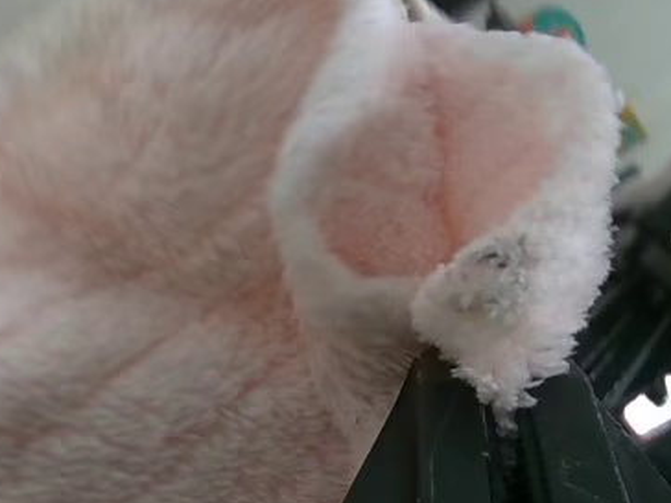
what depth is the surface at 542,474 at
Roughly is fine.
6 cm
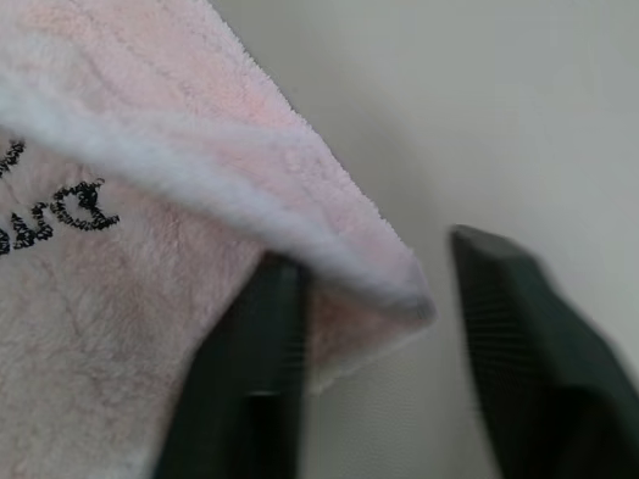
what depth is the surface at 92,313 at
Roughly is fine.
9 cm
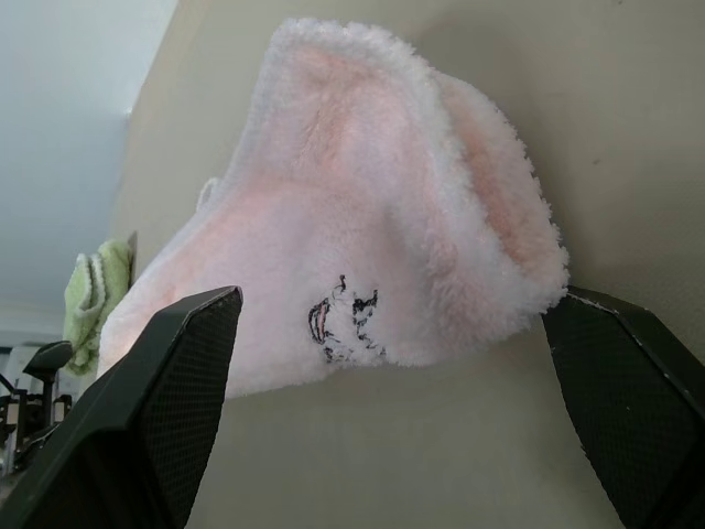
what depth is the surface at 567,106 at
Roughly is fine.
10 cm
